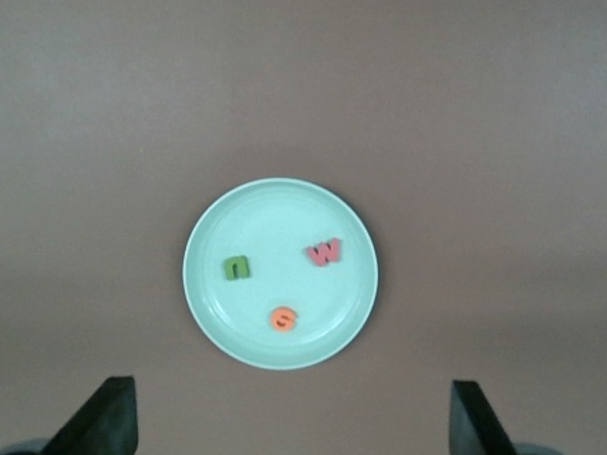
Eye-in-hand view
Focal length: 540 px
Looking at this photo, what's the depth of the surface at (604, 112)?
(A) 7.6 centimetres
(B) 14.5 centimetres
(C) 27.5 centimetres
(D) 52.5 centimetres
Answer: D
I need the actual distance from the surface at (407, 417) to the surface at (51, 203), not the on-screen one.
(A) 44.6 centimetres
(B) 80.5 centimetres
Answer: A
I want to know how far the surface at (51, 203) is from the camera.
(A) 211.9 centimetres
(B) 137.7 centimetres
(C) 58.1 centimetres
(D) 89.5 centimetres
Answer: C
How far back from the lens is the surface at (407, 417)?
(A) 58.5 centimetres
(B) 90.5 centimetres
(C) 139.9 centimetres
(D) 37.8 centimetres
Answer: A
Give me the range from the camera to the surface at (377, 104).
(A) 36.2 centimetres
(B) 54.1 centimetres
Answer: B
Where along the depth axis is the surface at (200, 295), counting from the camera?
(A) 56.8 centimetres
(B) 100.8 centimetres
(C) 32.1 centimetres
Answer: A
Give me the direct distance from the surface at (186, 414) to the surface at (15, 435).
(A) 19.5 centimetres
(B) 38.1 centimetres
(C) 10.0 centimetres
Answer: A
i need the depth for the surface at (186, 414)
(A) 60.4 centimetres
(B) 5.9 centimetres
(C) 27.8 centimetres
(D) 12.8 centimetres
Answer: A
